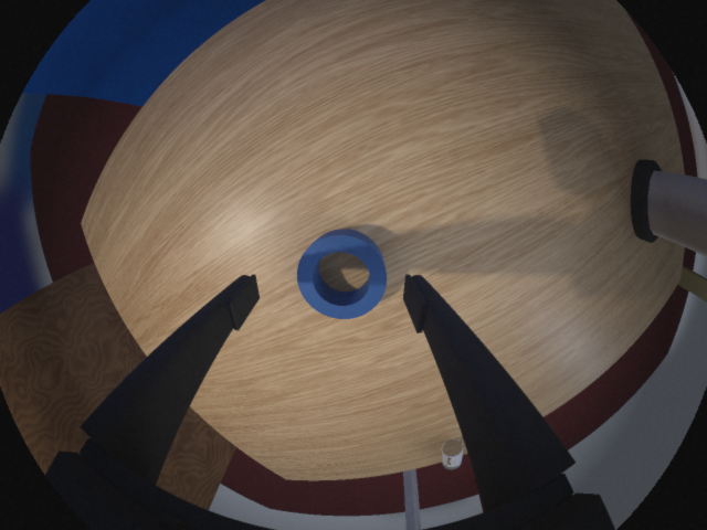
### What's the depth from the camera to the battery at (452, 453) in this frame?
From the lens, the battery at (452, 453) is about 7 inches away.

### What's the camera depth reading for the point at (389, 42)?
Seen from the camera, the point at (389, 42) lies at a depth of 4 inches.

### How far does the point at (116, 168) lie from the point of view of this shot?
In this image, the depth of the point at (116, 168) is roughly 5 inches.

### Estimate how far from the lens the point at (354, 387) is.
The depth of the point at (354, 387) is 7 inches.

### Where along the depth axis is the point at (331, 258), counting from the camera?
From where the picture was taken, the point at (331, 258) is about 6 inches away.

